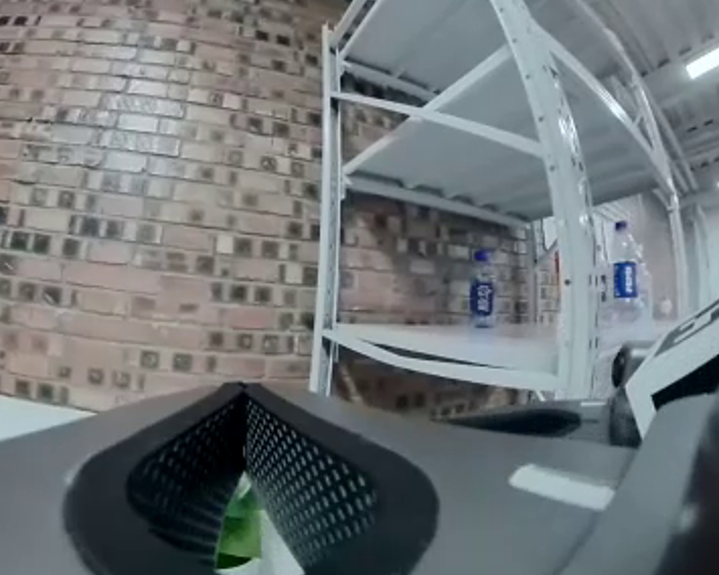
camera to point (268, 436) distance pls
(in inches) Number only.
3.6

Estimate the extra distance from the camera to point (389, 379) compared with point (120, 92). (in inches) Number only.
16.5

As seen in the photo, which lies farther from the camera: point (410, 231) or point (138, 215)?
point (410, 231)

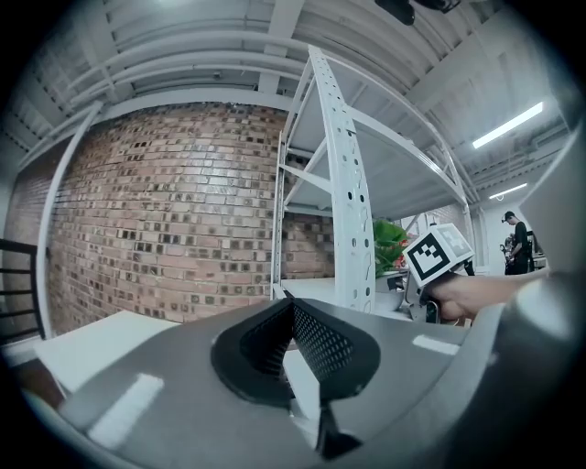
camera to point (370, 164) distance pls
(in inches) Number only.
14.7

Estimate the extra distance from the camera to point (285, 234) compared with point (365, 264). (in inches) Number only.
24.9

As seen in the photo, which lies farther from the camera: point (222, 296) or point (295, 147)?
point (295, 147)

